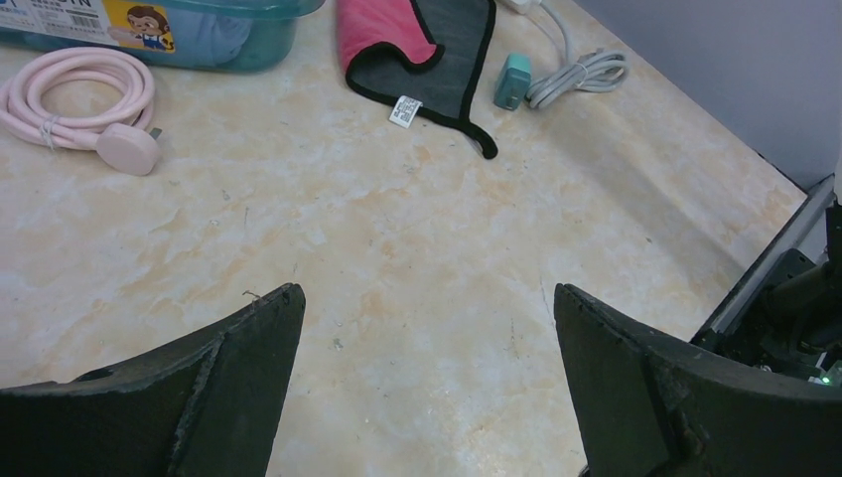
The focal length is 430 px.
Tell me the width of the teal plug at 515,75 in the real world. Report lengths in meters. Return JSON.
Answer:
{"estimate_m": 0.033}
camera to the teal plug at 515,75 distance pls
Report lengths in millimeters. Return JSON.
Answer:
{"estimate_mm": 441}
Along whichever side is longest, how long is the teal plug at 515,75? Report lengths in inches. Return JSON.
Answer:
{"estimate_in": 2.3}
